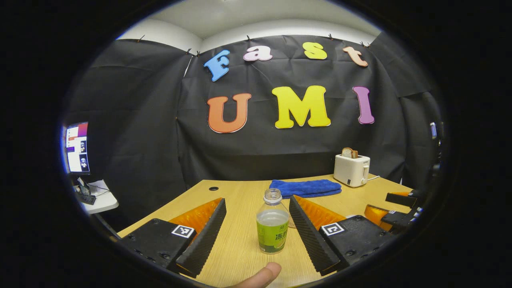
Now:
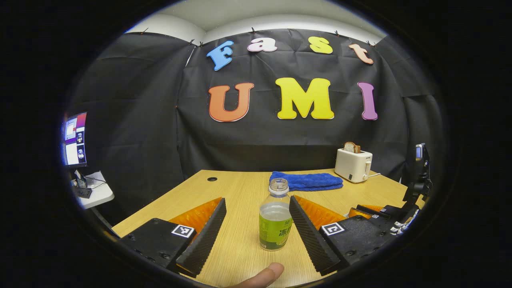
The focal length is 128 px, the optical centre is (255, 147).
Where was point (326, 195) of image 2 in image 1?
[324, 200]
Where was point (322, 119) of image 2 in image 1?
[319, 127]
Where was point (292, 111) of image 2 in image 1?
[289, 120]
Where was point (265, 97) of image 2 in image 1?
[262, 107]
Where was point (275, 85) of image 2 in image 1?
[272, 95]
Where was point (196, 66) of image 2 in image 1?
[194, 77]
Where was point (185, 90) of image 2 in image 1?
[185, 101]
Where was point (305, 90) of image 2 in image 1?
[301, 98]
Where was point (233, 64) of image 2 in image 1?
[230, 74]
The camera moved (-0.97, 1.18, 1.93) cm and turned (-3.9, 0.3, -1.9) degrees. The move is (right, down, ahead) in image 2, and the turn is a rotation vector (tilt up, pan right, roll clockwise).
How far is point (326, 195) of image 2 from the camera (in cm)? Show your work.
Match in image 1: (324, 200)
Lens distortion: too large to triangulate
Depth by eye ≈ 41.1 cm
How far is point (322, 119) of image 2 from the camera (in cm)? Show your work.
Match in image 1: (319, 127)
Lens distortion: too large to triangulate
Depth by eye ≈ 62.5 cm
